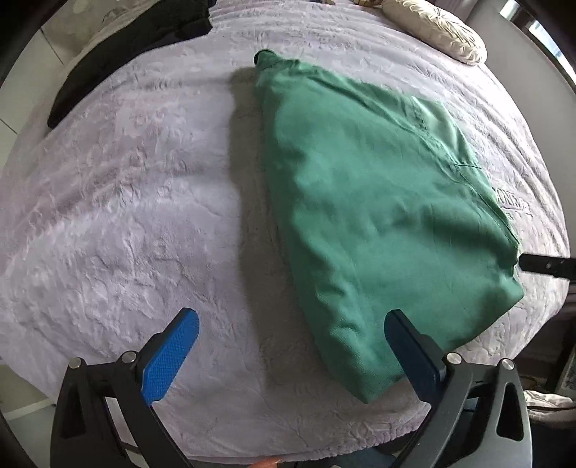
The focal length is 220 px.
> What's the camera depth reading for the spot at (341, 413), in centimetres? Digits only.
16.4
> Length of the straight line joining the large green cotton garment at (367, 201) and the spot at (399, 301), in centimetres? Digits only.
7.8
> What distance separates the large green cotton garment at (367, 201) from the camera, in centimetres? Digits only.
16.1
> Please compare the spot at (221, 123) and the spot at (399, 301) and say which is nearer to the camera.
spot at (399, 301)
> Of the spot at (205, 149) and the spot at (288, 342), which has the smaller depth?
spot at (288, 342)
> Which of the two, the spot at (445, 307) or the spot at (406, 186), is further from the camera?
spot at (406, 186)
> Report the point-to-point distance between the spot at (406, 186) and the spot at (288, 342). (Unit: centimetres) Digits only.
16.5
